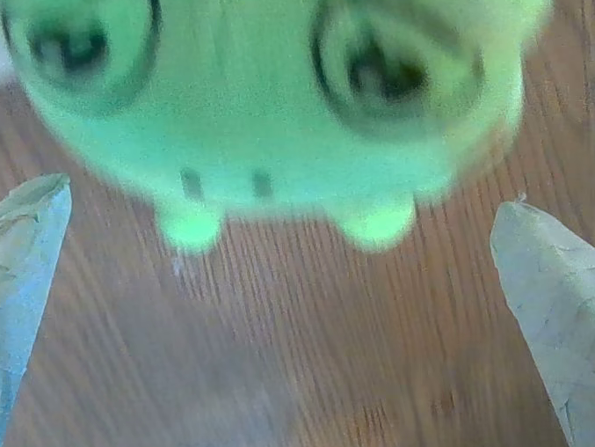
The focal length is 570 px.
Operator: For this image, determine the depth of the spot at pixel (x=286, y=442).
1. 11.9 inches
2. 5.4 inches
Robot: 1
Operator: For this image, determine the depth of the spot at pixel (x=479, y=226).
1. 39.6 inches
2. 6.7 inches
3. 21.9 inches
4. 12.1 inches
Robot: 4
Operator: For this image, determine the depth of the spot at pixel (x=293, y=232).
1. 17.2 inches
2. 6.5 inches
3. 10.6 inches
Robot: 3
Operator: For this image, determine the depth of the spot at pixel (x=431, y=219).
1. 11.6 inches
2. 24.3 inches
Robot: 1
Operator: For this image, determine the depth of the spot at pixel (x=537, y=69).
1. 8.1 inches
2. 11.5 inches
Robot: 2
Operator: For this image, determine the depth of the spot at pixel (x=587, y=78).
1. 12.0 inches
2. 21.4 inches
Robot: 1
